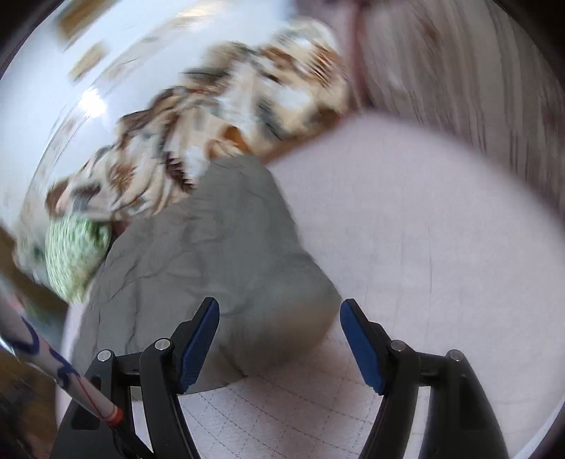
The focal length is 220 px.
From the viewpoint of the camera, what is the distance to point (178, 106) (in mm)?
454

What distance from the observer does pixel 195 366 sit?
2.86 inches

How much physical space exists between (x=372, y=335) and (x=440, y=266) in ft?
0.550

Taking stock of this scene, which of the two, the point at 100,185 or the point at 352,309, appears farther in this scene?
the point at 100,185

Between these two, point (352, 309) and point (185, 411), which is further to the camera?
point (185, 411)

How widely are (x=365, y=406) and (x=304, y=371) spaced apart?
7.2 cm

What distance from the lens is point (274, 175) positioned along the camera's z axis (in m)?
0.446

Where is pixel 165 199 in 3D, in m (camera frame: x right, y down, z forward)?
(-0.292, -0.113, 0.495)

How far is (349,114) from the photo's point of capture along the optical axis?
1.644ft

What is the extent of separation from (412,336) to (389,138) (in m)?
0.372

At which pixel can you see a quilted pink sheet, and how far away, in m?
(424, 247), 0.203 m

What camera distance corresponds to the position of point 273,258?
169 mm

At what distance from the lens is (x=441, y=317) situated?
152mm

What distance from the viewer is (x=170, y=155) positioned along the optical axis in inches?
18.09

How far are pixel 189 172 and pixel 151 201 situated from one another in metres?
0.122

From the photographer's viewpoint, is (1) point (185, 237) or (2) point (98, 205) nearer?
(1) point (185, 237)

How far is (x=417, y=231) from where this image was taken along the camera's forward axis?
0.219 m

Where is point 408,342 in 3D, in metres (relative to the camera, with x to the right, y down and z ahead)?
(0.116, 0.089, 0.157)
